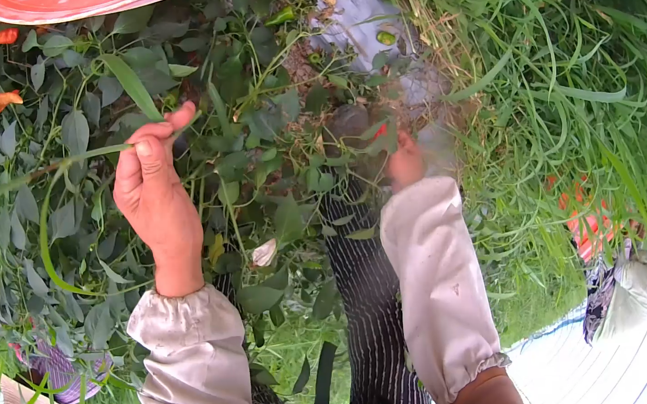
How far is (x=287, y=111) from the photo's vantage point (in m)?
0.322

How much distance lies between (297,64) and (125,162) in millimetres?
381

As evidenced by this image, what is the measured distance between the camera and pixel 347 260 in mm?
506

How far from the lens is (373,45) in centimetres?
45.6

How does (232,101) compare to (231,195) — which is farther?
(231,195)

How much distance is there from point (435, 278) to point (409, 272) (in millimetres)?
37

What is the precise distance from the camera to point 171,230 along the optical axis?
0.207 m

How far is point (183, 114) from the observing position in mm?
205

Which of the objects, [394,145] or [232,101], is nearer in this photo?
[232,101]

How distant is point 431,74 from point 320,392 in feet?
2.028

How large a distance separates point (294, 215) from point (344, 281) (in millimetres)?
195

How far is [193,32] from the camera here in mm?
304

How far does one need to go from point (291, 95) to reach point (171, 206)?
7.84 inches

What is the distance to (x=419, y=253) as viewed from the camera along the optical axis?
0.333m

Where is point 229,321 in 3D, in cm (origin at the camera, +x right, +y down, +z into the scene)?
(-9.6, 12.6, 26.3)

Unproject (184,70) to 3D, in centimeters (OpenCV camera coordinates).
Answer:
(-14.1, -14.0, 24.2)

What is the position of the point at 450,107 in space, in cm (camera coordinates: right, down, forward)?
(30.0, -21.9, 57.5)

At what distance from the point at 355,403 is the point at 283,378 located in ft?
2.666

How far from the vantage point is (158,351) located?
202mm

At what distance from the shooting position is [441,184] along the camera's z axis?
0.387m
